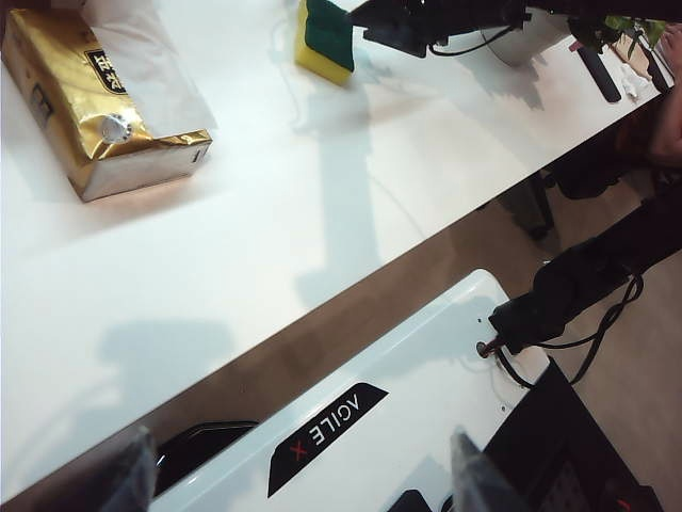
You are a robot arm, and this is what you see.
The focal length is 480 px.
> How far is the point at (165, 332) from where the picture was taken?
379 millimeters
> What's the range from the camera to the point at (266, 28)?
583 millimeters
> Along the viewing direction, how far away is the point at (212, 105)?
491 millimeters
